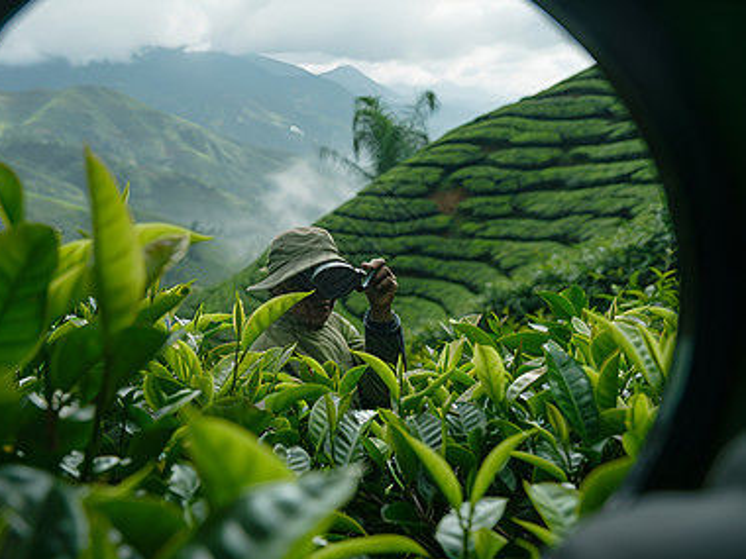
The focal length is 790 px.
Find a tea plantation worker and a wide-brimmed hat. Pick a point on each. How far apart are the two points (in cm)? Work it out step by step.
Tea plantation worker: pixel (319, 314), depth: about 248.6 cm
Wide-brimmed hat: pixel (297, 255), depth: about 251.1 cm
Gap across the image: about 19.9 cm
Depth gap = 251.1 - 248.6 = 2.5 cm
Straight-line distance = sqrt(gap across the image^2 + depth gap^2) = sqrt(19.9^2 + 2.5^2) = 20.1 cm
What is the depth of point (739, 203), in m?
0.915
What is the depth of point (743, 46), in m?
0.905
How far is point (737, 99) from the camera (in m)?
0.909
